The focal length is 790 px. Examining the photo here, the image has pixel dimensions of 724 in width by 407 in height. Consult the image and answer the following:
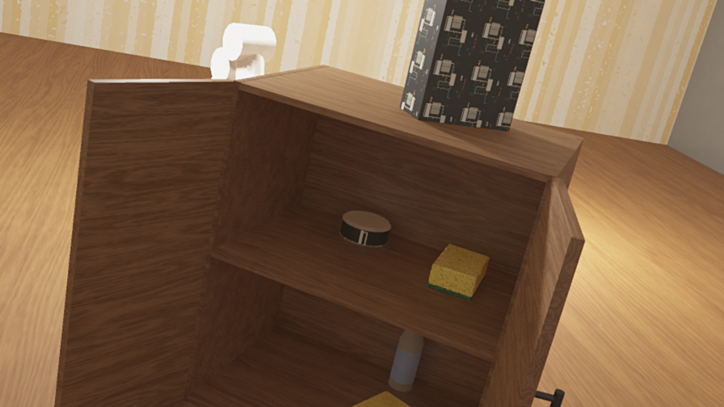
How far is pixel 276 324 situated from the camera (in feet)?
5.064

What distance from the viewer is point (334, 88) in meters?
1.206

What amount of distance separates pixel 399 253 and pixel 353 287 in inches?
7.42

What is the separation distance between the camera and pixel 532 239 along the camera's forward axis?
1.002m

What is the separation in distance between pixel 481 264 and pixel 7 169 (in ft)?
4.446

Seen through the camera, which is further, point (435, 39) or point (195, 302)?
point (195, 302)

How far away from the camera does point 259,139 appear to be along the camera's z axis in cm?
121.9

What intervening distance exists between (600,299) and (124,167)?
1430mm

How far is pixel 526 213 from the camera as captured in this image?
131.6cm

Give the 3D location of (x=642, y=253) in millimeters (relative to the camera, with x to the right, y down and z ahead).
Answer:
(883, 159, 2498)

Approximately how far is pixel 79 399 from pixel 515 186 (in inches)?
29.15

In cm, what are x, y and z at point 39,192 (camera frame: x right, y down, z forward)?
(-78.7, -2.7, 193.7)

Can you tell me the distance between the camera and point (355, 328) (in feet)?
4.869

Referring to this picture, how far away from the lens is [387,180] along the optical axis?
139.2 centimetres

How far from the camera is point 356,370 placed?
4.760ft

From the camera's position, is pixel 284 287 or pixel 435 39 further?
pixel 284 287

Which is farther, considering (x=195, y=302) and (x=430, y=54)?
(x=195, y=302)

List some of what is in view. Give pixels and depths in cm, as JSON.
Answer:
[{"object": "sponge", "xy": [458, 272], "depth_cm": 120.3}, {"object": "bottle", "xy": [406, 361], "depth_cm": 139.6}, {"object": "can", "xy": [365, 228], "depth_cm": 131.3}]
